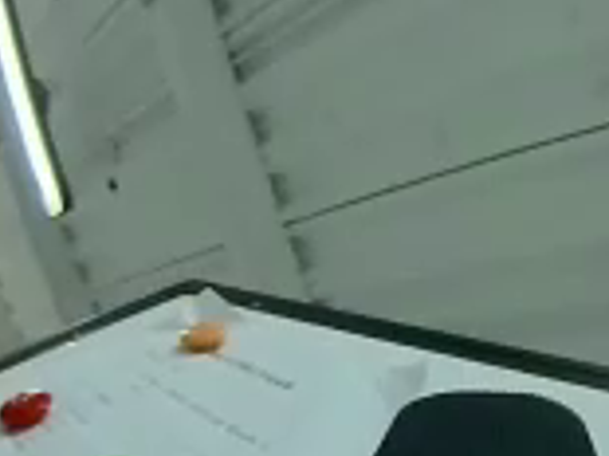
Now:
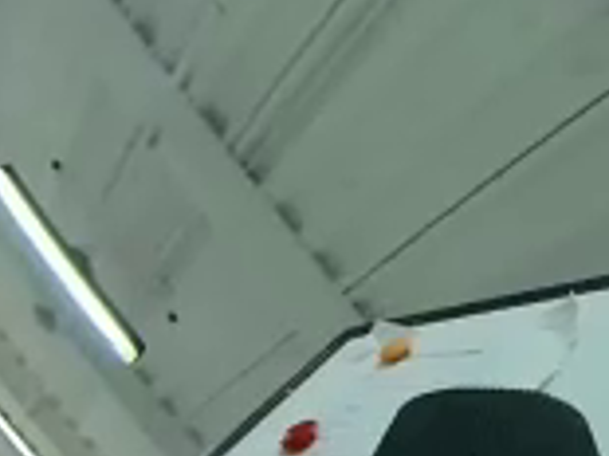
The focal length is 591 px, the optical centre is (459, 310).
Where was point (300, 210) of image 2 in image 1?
[271, 123]
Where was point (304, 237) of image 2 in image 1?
[266, 152]
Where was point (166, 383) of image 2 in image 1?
[87, 248]
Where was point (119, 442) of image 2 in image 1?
[23, 289]
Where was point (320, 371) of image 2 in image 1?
[126, 323]
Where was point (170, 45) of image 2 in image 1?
out of view
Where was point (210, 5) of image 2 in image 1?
out of view
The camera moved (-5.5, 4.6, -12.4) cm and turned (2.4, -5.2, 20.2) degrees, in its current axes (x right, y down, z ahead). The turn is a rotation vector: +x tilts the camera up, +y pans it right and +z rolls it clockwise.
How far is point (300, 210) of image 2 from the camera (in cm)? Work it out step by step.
In image 1: (271, 123)
Lens distortion: too large to triangulate
Depth ≈ 224.2 cm
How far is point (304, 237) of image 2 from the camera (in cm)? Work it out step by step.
In image 1: (266, 152)
Lens distortion: too large to triangulate
Depth ≈ 230.4 cm
